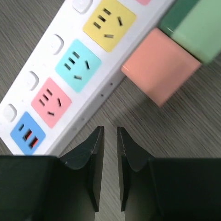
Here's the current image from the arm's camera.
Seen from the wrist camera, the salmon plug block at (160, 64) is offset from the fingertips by 3.7 cm right.
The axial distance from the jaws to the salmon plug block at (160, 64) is 2.5 cm.
